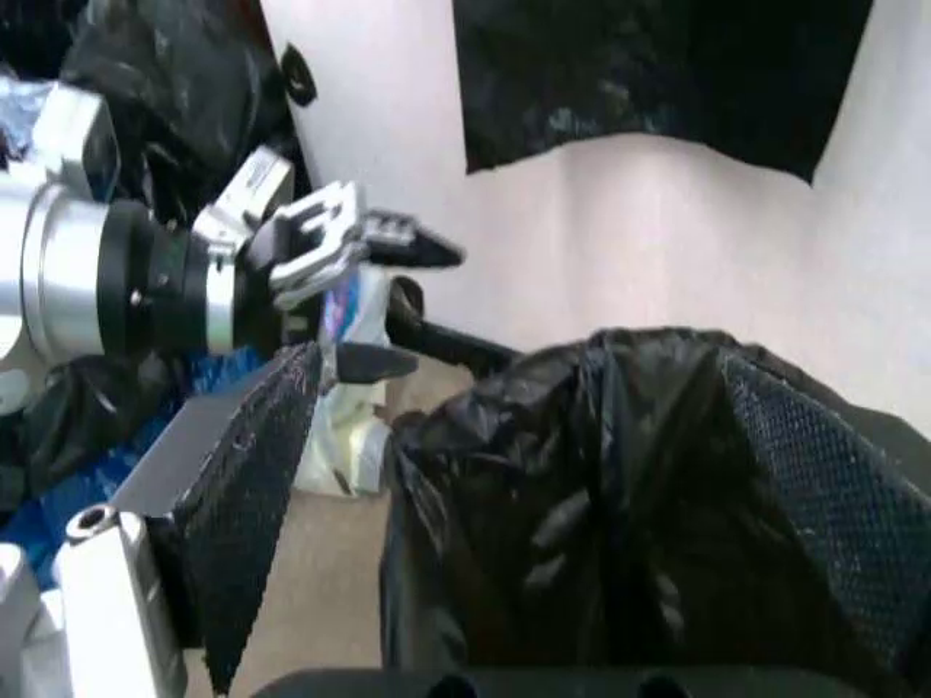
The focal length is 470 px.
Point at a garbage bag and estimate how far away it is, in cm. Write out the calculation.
Location: (738, 76)
Endpoints: (461, 90), (844, 90)
Span in the image = 844 − 461 = 383 px
Actual span ≈ 27.0 cm
Depth = focal length × actual span ÷ span in the image = 470 × 27.0 ÷ 383 = 33.1 cm
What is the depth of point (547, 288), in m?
0.608
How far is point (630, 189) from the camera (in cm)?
48.6
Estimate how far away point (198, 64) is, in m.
0.602
